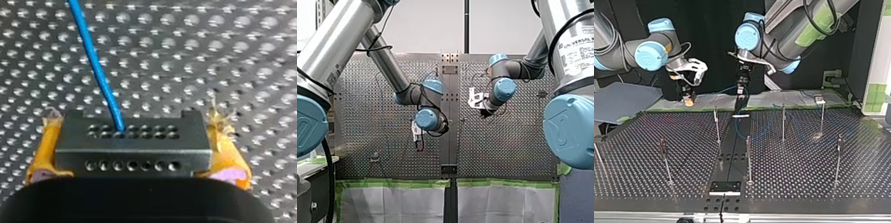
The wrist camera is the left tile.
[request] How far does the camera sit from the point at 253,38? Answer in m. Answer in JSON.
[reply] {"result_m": 0.333}
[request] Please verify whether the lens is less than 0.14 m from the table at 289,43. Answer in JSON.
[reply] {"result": false}
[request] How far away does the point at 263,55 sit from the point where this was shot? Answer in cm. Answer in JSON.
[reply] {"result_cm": 33.6}
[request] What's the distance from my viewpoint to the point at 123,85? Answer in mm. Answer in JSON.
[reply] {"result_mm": 386}
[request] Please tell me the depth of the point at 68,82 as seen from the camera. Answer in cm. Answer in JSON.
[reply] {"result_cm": 40.4}
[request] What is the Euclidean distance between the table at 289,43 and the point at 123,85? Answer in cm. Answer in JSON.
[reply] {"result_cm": 14.7}
